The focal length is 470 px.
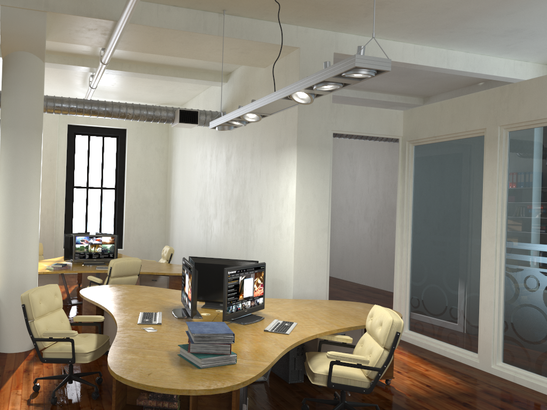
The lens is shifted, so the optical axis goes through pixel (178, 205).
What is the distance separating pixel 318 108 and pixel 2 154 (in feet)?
14.1

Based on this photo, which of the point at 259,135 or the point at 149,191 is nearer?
the point at 259,135

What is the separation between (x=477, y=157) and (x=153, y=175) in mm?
8441

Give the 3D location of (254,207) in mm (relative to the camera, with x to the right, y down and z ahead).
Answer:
(1246, 40, 7855)

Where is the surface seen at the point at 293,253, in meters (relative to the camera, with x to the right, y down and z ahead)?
(1.60, 0.68, 6.60)

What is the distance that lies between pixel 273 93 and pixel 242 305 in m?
2.09

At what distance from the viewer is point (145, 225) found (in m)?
13.1

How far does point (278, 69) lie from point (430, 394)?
476 centimetres

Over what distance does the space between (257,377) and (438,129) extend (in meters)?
4.95

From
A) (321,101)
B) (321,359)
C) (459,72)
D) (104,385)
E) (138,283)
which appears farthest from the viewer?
(138,283)

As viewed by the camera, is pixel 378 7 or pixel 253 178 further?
pixel 253 178

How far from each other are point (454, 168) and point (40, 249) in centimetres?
766

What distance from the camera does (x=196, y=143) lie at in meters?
10.9

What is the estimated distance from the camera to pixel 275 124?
7.22 m

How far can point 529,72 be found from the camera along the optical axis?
7.83 metres

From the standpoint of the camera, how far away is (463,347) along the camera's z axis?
240 inches

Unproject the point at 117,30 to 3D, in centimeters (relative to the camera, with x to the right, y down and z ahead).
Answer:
(-76, -217, 588)

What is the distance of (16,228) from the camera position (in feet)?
19.1

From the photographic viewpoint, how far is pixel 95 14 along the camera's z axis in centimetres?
581

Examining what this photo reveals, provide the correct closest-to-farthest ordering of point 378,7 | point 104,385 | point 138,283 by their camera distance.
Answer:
point 104,385, point 378,7, point 138,283

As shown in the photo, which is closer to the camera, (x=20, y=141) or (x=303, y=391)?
(x=303, y=391)

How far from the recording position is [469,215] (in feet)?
19.9

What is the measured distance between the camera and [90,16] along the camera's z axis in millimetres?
5784
